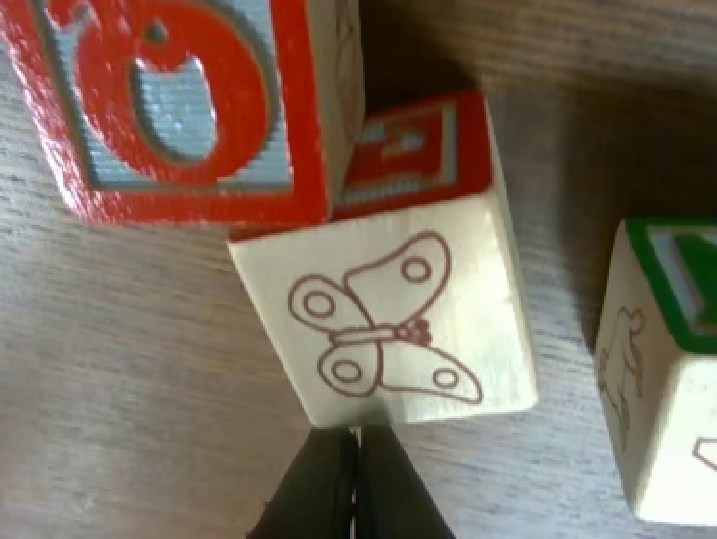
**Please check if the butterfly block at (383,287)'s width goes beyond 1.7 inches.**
no

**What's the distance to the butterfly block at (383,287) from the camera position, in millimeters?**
68 millimeters

